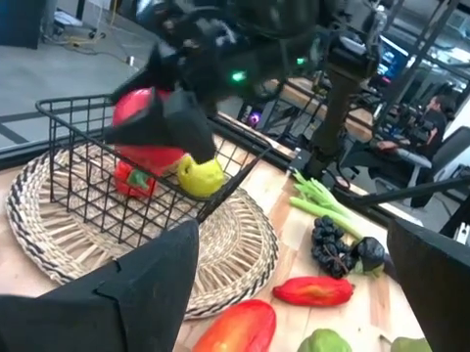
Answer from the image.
fingertips—the round yellow-green fruit at [201, 176] distance?
Roughly 40.9 cm
Sideways move to line up with the basket at [90, 198], please.
Left 24.8 cm
Is the round woven tray at [64, 242] rightward of where the gripper currently is?
No
In the tool frame, what's the up-or-down component of the offset to the round woven tray at [64, 242] from the tool axis?
Down 13.3 cm
